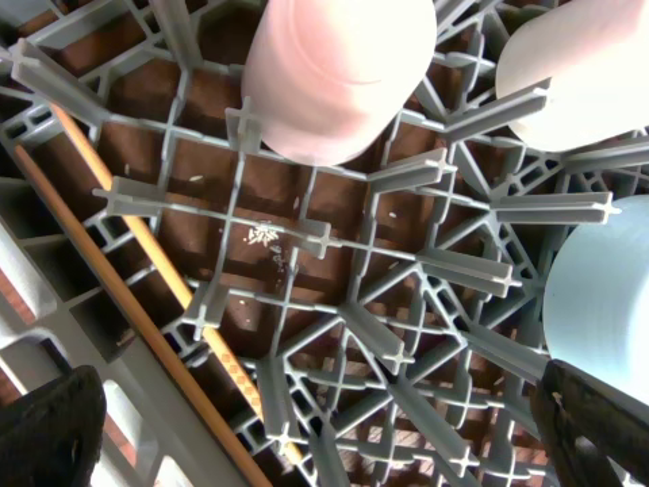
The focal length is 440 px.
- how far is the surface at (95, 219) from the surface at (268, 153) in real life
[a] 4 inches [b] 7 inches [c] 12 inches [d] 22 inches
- a
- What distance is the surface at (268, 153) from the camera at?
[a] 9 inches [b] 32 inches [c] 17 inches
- a
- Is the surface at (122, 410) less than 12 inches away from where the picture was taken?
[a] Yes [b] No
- a
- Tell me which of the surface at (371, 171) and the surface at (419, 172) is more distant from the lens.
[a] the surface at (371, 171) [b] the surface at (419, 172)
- a
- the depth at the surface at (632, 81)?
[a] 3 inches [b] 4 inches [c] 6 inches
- c
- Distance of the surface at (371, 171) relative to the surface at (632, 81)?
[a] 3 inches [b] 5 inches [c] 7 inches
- b
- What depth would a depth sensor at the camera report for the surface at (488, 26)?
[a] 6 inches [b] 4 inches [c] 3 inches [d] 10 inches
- d
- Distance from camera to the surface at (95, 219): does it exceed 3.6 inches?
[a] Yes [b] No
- a
